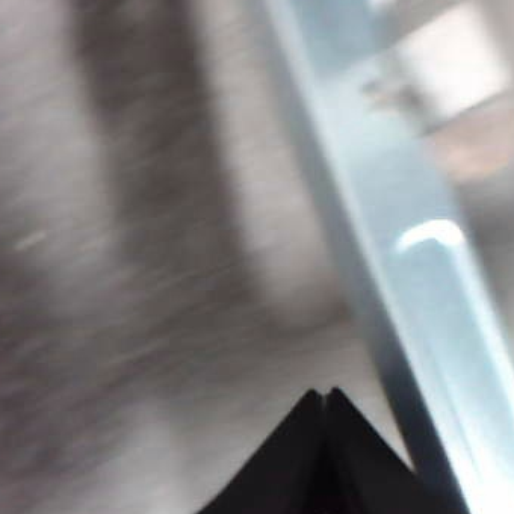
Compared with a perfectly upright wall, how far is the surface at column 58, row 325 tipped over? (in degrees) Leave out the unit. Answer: 90
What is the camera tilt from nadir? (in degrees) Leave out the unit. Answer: 47
